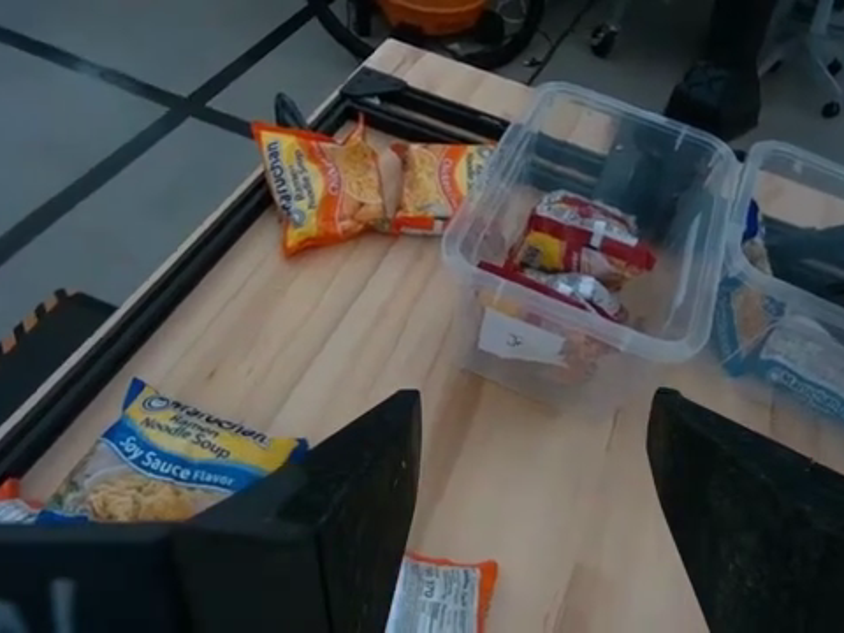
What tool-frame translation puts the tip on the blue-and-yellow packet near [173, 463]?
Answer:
Left: 8.6 inches; down: 6.2 inches; forward: 8.7 inches
